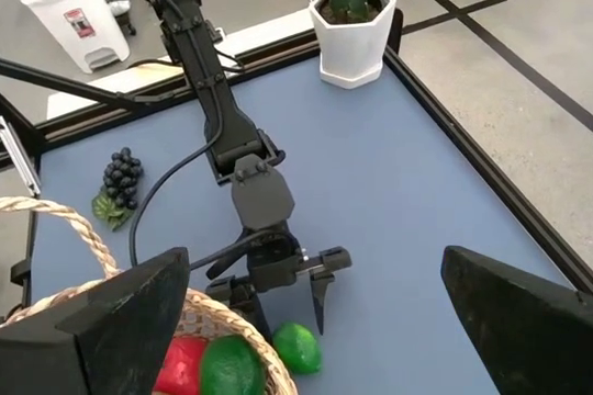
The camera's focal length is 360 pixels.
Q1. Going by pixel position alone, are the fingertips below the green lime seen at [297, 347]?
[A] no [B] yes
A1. A

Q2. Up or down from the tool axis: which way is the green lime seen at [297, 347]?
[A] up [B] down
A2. B

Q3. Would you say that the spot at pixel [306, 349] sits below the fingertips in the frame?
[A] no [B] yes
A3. B

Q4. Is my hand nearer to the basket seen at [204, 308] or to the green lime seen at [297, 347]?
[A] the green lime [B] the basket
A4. B

